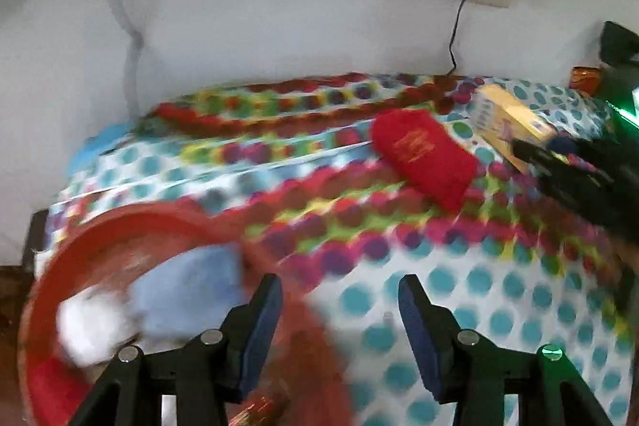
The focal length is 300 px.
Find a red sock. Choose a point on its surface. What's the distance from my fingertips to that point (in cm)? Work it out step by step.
Where the fingertips would meet: at (338, 277), depth ≈ 13.1 cm
Red sock: at (412, 141), depth ≈ 22.7 cm
Ahead = object depth − fingertip depth = 22.7 − 13.1 = 9.6 cm
Right of the fingertips ≈ 5.8 cm
Down from the fingertips ≈ -8.2 cm
Straight-line distance = √(ahead² + right² + down²) = √(9.6² + 5.8² + (-8.2)²) = 13.9 cm
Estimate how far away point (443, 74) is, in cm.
34.6
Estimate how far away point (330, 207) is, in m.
0.253
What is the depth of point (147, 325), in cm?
15.8
